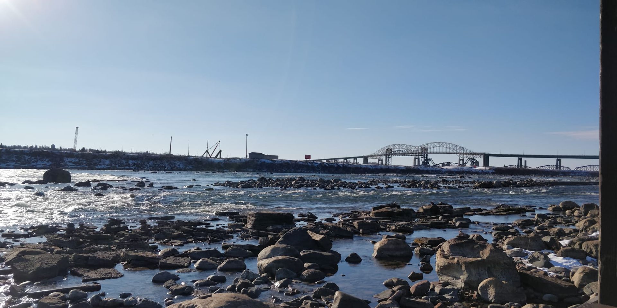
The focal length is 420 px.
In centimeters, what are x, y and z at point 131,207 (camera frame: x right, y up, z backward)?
(-943, -286, -2219)

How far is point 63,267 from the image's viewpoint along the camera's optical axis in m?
8.31

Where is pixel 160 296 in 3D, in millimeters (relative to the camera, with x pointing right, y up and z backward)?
(-2477, -2396, -6953)

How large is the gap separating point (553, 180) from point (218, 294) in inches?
3461

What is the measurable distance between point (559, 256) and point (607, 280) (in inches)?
270

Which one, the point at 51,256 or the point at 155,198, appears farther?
the point at 155,198

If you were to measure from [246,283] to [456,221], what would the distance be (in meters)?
11.4

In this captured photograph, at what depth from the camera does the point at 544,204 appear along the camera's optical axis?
28.0 m

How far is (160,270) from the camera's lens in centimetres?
884

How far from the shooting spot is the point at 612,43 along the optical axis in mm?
3457

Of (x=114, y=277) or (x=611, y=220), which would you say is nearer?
(x=611, y=220)

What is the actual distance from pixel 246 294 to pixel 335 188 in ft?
112

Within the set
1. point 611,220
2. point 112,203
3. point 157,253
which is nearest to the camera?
point 611,220

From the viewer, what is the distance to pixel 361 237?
13.5 m

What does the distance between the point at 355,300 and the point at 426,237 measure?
275 inches

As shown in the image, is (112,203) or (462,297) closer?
(462,297)

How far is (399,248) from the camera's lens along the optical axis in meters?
10.2

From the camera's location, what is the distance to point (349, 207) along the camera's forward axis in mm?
24141

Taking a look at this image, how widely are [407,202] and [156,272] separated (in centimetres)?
2177

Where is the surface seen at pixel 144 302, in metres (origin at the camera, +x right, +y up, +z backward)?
(-2.55, -2.32, -6.46)

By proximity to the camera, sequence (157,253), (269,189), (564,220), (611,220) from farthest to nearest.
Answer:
1. (269,189)
2. (564,220)
3. (157,253)
4. (611,220)

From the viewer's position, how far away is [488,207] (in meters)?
25.5

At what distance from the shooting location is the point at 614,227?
3.51 m
